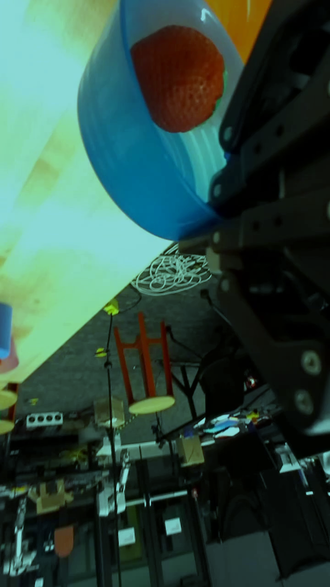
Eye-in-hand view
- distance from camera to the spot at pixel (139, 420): 16.7ft
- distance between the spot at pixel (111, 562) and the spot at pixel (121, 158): 23.2ft
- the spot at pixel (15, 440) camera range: 16.6ft
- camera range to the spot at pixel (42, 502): 14.6ft
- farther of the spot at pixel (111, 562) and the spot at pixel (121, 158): the spot at pixel (111, 562)
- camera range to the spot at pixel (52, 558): 17.1ft
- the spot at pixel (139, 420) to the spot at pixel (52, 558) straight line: 8.4ft
